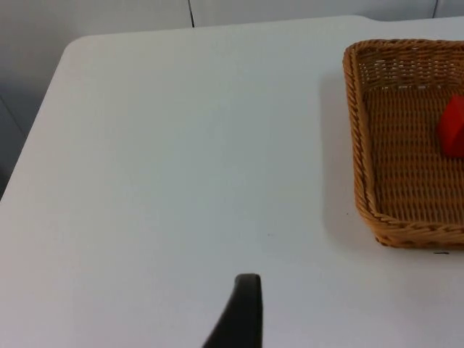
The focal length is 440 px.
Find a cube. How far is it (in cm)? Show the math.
Location: (453, 128)
Opposite edges: (450, 101), (450, 156)
Span in the image = 156 - 101 = 55 px
True span ≈ 6.1 cm
Depth = focal length * true span / span in the image = 440 * 6.1 / 55 = 48.8 cm
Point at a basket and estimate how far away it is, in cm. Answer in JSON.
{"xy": [359, 144], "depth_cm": 45.3}
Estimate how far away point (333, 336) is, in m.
0.394
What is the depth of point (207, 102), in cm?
61.5
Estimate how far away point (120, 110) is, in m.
0.617
